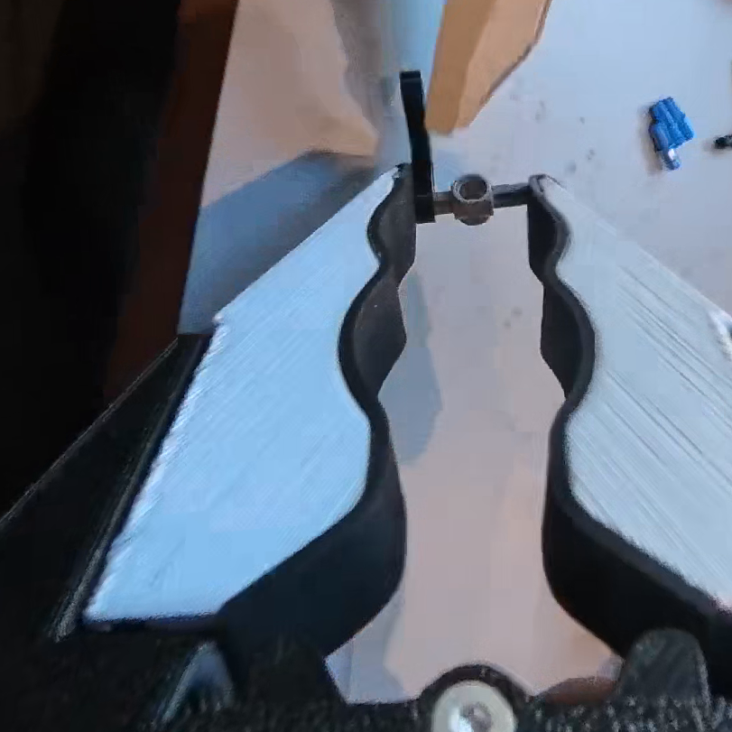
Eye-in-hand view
(1) Would you say point [139, 386] lies more than 40mm from where the camera is?
[A] Yes [B] No
Solution: [A] Yes
(2) depth check: point [125, 434] vs point [492, 227], which is farther
[A] point [125, 434] [B] point [492, 227]
Solution: [B] point [492, 227]
(3) From the camera, how far is point [198, 245]?
[A] 281mm [B] 135mm [C] 65mm
Solution: [B] 135mm
(4) Out of point [397, 101] and point [53, 553], which is closer in?
[A] point [53, 553] [B] point [397, 101]
Solution: [A] point [53, 553]
(5) Range to point [592, 323]?
[A] 48mm [B] 67mm [C] 34mm [D] 93mm
Solution: [D] 93mm
(6) If you measured straight from point [592, 323] to point [125, 434] with a ruler, what would you get?
[A] 58mm [B] 31mm [C] 195mm [D] 106mm
Solution: [A] 58mm
(7) Tell me how far it is between point [53, 553] and point [139, 386].
Solution: 22mm.
